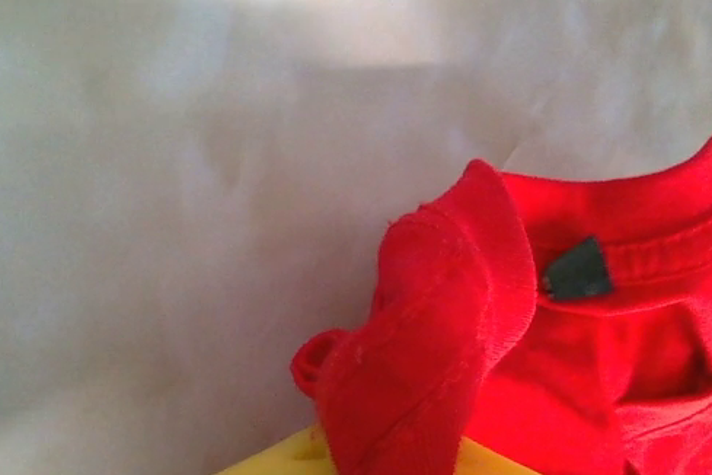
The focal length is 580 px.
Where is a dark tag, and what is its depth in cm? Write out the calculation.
Location: (577, 271)
Endpoints: (567, 251), (581, 299)
Size in pixels = √((581 - 567)² + (299 - 251)²) = 50 px
True size ≈ 1.1 cm
Distance from the camera = focal length · true size / size in pixels = 580 · 1.1 / 50 = 12.8 cm
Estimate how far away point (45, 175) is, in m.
0.102
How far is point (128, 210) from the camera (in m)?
0.112
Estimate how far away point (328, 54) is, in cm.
14.2
